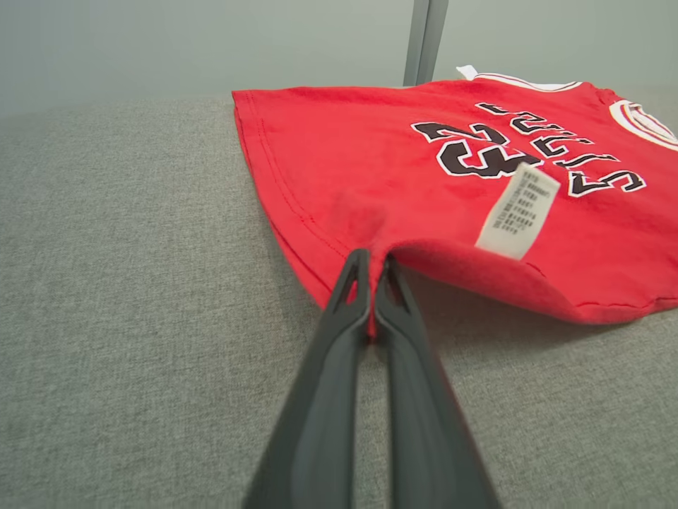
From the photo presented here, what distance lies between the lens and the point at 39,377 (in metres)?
0.143

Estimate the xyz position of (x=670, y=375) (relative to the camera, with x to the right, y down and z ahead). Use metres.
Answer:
(0.159, 0.058, 0.152)

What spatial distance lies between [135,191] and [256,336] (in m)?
0.133

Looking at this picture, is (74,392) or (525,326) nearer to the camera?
(74,392)

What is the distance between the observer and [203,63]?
1.751 ft

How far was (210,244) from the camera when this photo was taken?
192 mm

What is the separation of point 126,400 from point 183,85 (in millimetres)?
543

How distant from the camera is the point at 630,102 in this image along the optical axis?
0.327 meters

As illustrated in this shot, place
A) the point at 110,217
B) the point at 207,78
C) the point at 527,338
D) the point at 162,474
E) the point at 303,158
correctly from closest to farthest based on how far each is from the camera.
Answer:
the point at 162,474 → the point at 527,338 → the point at 110,217 → the point at 303,158 → the point at 207,78

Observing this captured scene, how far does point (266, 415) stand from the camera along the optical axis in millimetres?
138

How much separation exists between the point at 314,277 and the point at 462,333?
7.5 cm

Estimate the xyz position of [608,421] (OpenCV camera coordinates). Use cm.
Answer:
(11.6, 7.2, 14.0)

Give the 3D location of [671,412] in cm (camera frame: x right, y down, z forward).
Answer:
(14.9, 7.1, 14.2)

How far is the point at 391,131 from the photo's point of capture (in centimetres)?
27.6

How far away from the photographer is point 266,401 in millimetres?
141

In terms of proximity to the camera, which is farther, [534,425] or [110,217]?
[110,217]

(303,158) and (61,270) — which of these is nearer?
(61,270)

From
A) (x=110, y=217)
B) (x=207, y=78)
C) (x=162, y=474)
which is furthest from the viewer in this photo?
(x=207, y=78)

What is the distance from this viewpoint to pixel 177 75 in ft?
1.746

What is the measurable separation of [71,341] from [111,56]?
0.500 metres

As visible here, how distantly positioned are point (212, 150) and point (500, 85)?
0.286m

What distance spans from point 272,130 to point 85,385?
0.209 m

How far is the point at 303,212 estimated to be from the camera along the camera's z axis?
20.6 centimetres
